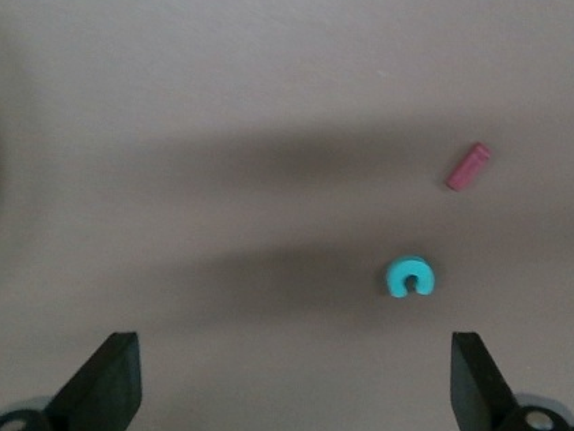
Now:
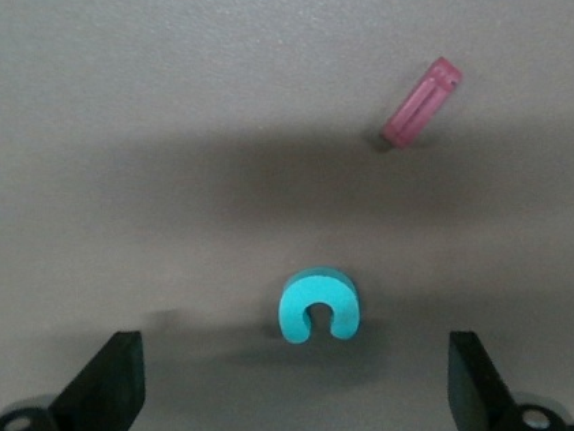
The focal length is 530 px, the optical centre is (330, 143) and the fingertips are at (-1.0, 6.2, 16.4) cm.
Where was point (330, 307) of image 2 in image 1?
[415, 276]
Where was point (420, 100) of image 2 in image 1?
[469, 165]
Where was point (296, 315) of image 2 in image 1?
[398, 279]
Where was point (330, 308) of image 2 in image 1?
[415, 277]
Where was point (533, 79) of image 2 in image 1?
[528, 154]
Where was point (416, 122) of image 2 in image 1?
[467, 178]
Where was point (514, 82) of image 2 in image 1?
[518, 157]
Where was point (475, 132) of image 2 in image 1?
[499, 187]
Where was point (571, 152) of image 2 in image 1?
[549, 193]
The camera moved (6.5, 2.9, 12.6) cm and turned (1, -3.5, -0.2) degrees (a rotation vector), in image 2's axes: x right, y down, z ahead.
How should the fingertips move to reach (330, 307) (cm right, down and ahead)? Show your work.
Same point in image 1: (415, 276)
Lens distortion: small
Without the rotation = (415, 276) rotated by (-1, 3.5, 0.2) degrees = (449, 288)
Parallax in x = 449 - 330 = 119 px
Pixels from centre = 449 - 330 = 119 px
Depth = (focal length · move right - pixels from centre · move ahead) / parallax = (530 · 6.5 - 119 · 12.6) / 119 = (3445 - 1499.4) / 119 = 1945.6 / 119 = 16.3 cm
Right of the camera = (x - centre x) · depth / focal length = (330 - 330) · 16.3 / 530 = 0.0 cm
Down from the camera = (y - centre y) · depth / focal length = (307 - 143) · 16.3 / 530 = 5.0 cm
Offset = (right, down, depth) - fingertips = (0.0, 5.0, 16.3) - (-1.0, 6.2, 16.4) = (1.0, -1.2, -0.1) cm
Between the fingers? maybe
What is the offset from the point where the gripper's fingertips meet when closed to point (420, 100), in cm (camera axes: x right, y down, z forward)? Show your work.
Same point in image 1: (469, 165)
Lens distortion: small
Without the rotation = (469, 165) rotated by (-1, 3.5, 0.2) degrees = (504, 175)
Parallax in x = 504 - 420 = 84 px
Pixels from centre = 504 - 330 = 174 px
Depth = (focal length · move right - pixels from centre · move ahead) / parallax = (530 · 6.5 - 174 · 12.6) / 84 = (3445 - 2192.4) / 84 = 1252.6 / 84 = 14.9 cm
Right of the camera = (x - centre x) · depth / focal length = (420 - 330) · 14.9 / 530 = 2.5 cm
Down from the camera = (y - centre y) · depth / focal length = (100 - 143) · 14.9 / 530 = -1.2 cm
Offset = (right, down, depth) - fingertips = (2.5, -1.2, 14.9) - (-1.0, 6.2, 16.4) = (3.5, -7.4, -1.5) cm
Between the fingers? no
